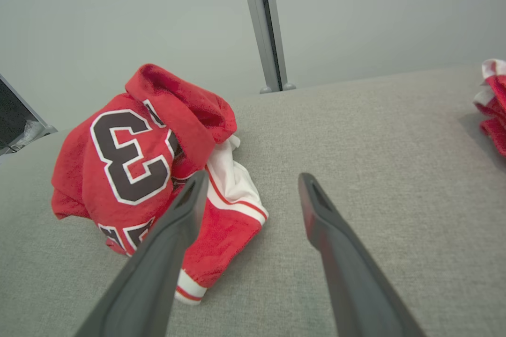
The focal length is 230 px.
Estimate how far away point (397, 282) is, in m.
0.15
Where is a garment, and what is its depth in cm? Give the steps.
Location: (157, 136)
Edges: (85, 121), (253, 235)
Apparent size = √((253 - 85)² + (235 - 121)²) = 203 px
True size ≈ 15.6 cm
Depth = focal length · true size / apparent size = 230 · 15.6 / 203 = 17.7 cm
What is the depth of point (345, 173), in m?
0.22
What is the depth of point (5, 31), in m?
0.68
